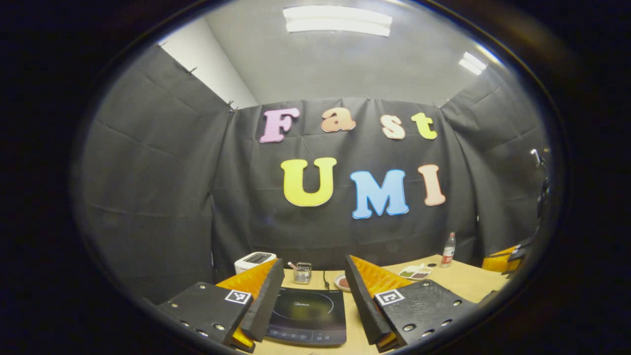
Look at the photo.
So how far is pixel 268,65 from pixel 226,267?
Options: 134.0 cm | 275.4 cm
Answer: 275.4 cm
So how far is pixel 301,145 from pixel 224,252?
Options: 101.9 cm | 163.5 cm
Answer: 101.9 cm
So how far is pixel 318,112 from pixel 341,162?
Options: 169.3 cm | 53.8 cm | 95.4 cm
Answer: 53.8 cm
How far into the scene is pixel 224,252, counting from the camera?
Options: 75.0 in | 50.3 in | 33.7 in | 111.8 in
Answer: 33.7 in
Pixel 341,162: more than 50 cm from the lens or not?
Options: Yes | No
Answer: Yes
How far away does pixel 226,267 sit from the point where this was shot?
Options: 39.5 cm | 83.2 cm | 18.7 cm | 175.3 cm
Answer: 83.2 cm
